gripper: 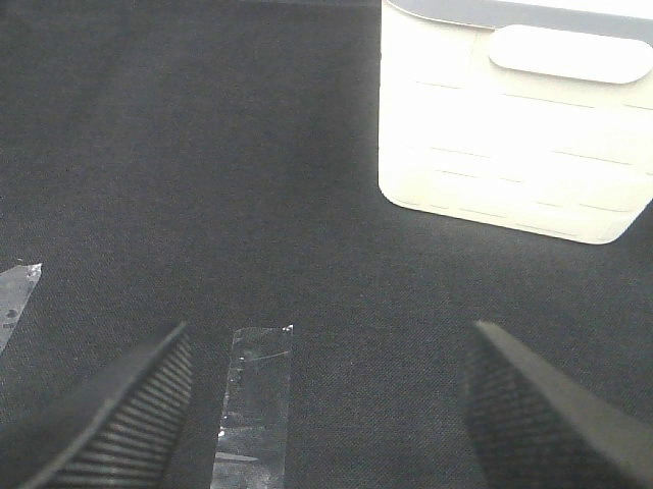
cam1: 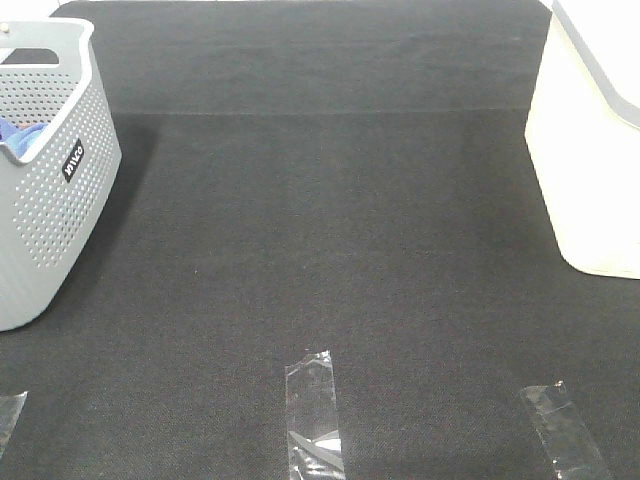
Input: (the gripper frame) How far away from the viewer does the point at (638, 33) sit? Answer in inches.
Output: 11.1 inches
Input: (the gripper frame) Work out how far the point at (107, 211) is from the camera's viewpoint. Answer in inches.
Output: 17.1 inches
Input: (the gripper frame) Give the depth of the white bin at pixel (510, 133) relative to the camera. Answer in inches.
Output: 13.8 inches
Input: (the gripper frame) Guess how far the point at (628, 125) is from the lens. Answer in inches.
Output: 12.7 inches
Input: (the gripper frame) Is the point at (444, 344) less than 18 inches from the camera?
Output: Yes
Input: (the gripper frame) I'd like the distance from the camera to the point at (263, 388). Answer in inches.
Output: 13.6 inches
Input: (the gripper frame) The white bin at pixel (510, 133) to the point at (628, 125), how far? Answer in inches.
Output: 2.7 inches
